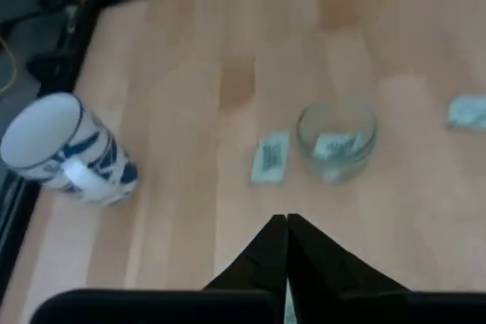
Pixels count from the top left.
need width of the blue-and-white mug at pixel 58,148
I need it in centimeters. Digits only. 7.5
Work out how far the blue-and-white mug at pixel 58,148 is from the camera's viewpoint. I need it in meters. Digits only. 0.261
